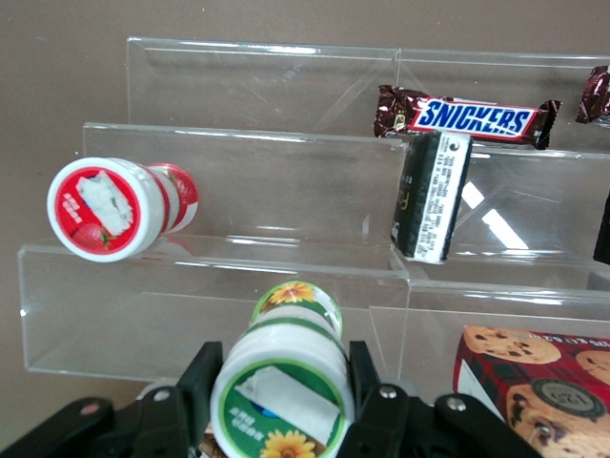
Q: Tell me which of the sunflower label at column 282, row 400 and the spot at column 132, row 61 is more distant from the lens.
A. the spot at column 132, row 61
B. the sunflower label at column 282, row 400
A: A.
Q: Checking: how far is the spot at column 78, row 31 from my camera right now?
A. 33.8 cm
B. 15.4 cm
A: A.
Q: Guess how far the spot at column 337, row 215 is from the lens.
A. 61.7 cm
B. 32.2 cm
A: B.
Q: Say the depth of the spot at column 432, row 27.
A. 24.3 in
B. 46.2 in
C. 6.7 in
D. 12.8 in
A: D.
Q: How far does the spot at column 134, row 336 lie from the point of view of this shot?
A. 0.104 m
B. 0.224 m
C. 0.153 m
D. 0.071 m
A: B.
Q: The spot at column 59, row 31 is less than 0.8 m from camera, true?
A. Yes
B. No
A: A.
